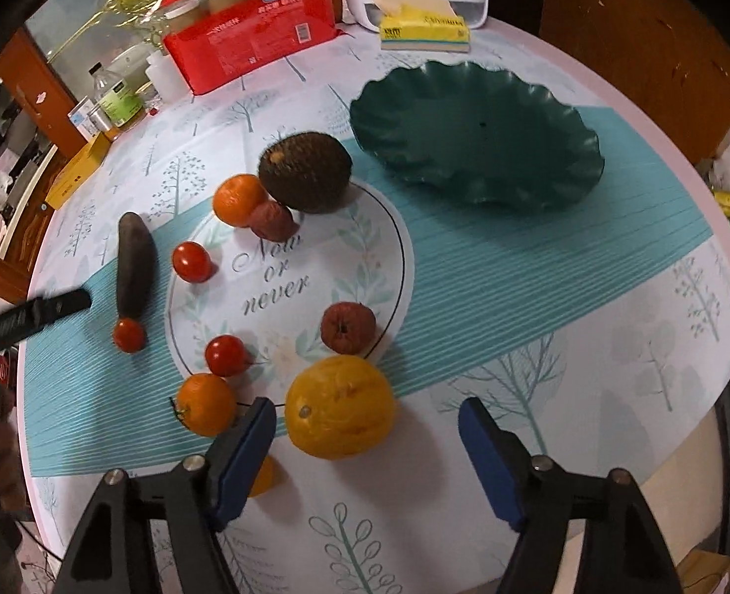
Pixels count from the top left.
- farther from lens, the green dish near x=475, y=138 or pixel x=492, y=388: the green dish near x=475, y=138
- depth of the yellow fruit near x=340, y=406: 12.0 cm
